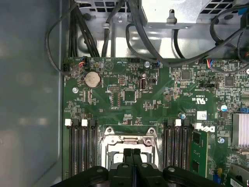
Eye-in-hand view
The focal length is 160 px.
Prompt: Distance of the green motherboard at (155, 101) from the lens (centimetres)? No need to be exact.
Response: approx. 20 cm

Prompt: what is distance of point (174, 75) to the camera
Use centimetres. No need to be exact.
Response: approx. 20 cm

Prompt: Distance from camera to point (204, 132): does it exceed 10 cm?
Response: yes

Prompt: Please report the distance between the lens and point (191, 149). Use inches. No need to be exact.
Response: approx. 8 in

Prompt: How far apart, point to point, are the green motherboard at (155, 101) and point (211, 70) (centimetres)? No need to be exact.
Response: approx. 8 cm

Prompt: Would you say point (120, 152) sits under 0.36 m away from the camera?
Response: yes

